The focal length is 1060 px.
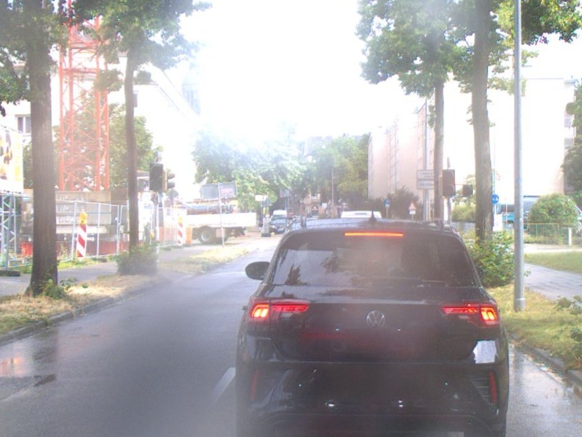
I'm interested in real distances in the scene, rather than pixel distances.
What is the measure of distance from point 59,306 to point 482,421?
13416mm

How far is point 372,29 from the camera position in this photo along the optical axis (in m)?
34.6

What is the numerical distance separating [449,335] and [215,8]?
65.4ft

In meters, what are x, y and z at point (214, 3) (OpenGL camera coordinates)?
(-1.79, 4.85, -25.41)

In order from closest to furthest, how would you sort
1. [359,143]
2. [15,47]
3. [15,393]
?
[15,393] < [15,47] < [359,143]

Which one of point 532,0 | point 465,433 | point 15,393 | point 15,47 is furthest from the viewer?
point 532,0

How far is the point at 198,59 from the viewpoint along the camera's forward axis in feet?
83.4

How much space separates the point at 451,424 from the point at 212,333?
1.52 meters

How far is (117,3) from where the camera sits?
71.2 ft

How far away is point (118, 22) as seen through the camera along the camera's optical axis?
2121 centimetres

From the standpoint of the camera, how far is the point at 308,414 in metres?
6.32

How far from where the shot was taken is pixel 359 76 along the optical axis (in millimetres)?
37527

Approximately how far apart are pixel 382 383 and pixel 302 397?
19.1 inches

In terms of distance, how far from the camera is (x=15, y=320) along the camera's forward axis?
1620 cm

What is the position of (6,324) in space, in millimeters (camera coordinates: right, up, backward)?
(-4082, -1457, -15638)

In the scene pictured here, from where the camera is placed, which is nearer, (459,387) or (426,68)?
(459,387)

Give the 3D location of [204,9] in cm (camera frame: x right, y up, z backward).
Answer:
(-200, 464, -2509)

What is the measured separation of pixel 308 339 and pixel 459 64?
1153 inches

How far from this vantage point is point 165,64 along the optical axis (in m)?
25.3

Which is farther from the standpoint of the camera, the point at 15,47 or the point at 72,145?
the point at 72,145

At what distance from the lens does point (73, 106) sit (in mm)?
56147

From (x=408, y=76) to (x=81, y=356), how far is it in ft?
74.9

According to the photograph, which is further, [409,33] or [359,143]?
[359,143]
